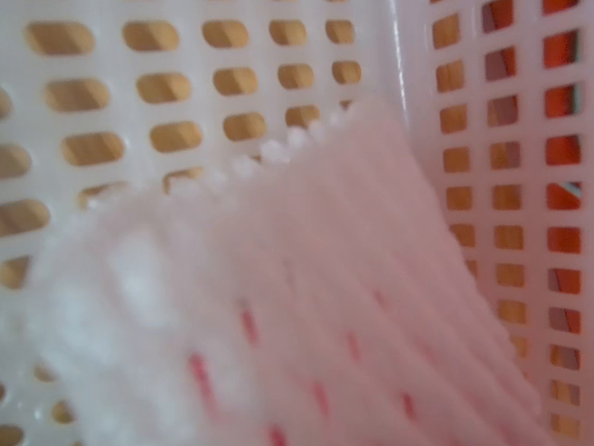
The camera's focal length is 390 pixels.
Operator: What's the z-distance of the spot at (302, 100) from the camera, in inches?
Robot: Roughly 4.3 in.
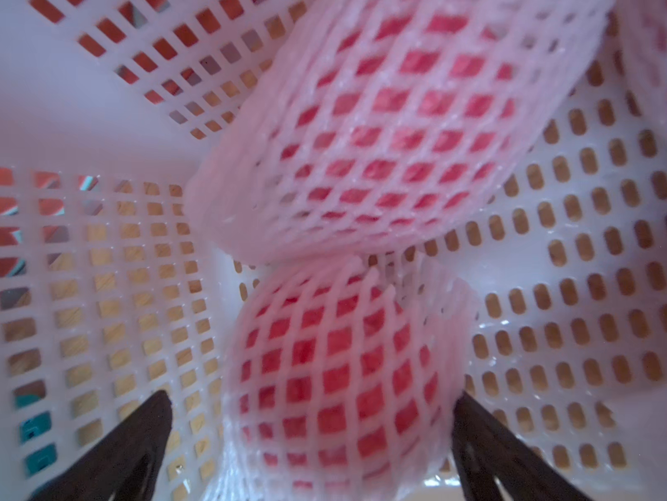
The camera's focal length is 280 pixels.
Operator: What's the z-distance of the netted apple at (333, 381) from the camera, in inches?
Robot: Roughly 3.4 in.
